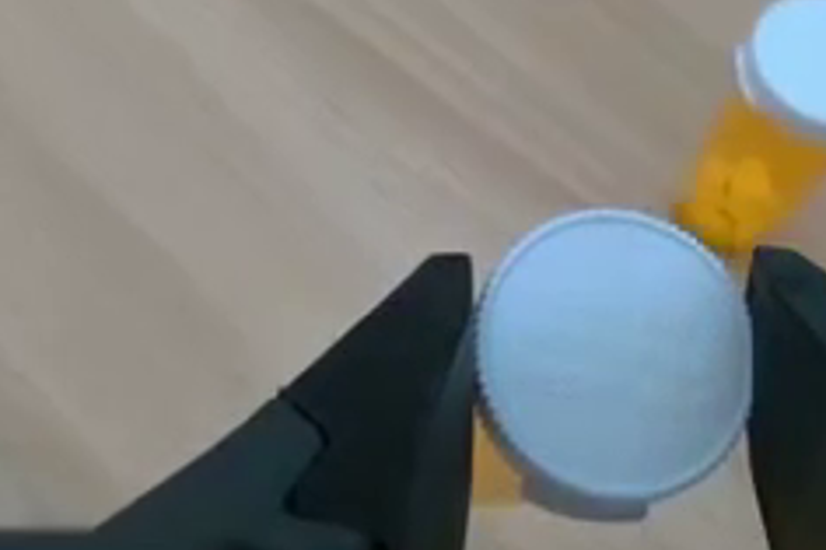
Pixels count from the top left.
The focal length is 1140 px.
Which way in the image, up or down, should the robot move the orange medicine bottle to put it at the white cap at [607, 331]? down
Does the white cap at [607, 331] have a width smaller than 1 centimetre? no
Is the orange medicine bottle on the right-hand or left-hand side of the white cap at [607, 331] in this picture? right
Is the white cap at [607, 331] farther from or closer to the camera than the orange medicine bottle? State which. closer
